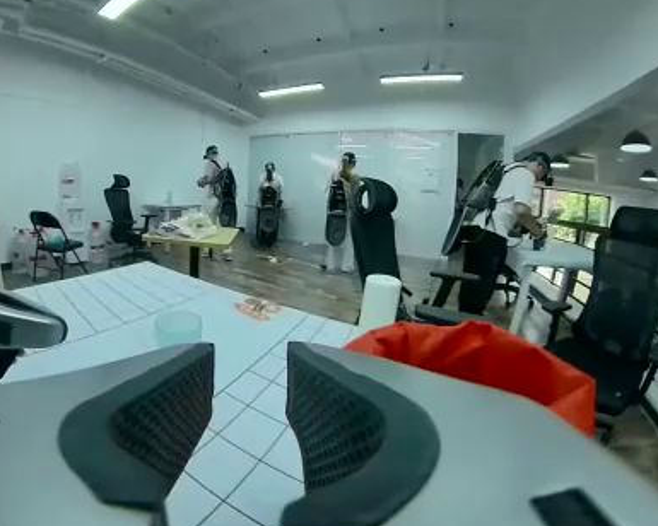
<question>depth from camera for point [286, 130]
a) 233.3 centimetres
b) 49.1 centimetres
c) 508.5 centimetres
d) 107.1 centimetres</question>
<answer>c)</answer>
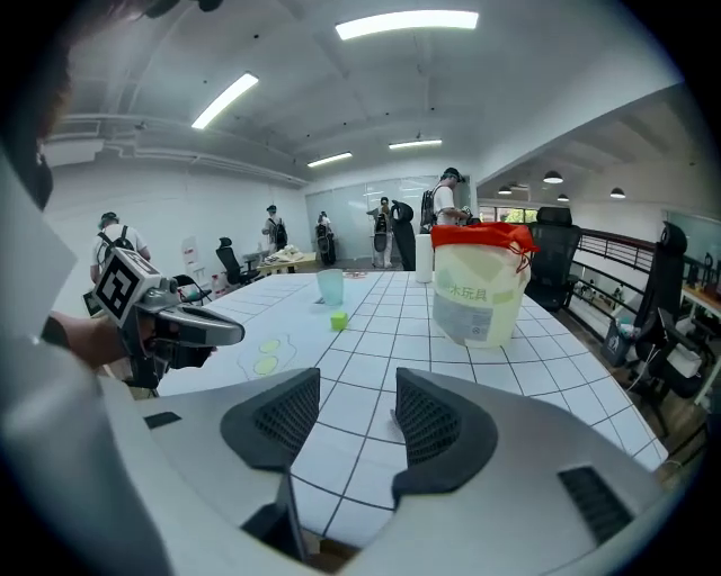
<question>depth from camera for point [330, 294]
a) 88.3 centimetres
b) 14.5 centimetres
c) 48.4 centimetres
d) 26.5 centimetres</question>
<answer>c)</answer>
